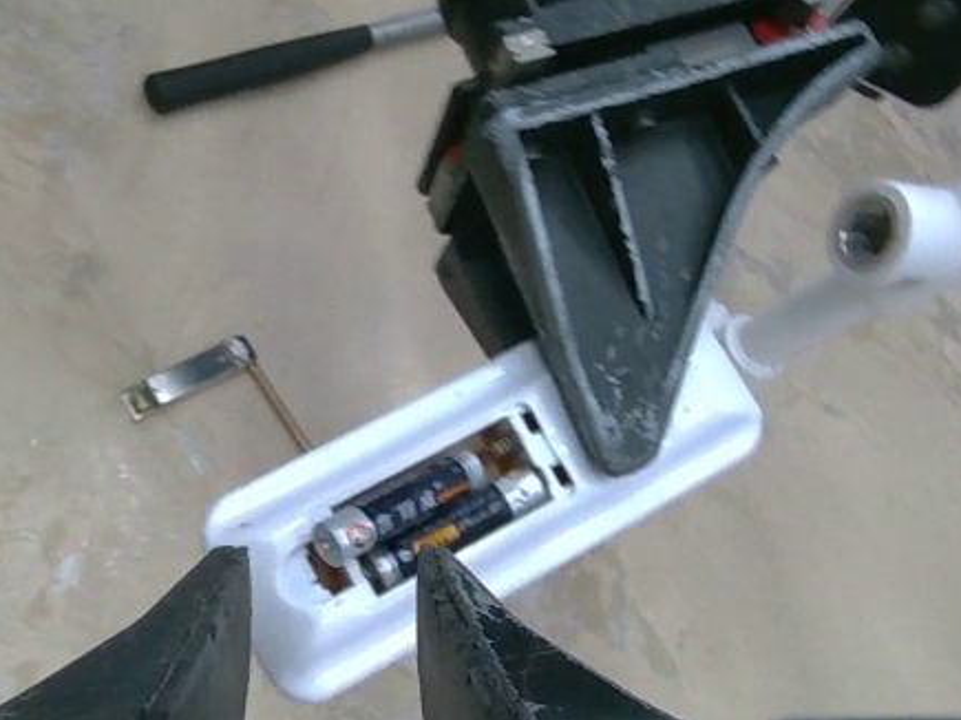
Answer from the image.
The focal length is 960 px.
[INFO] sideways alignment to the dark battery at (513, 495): 38 mm right
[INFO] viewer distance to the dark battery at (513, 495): 209 mm
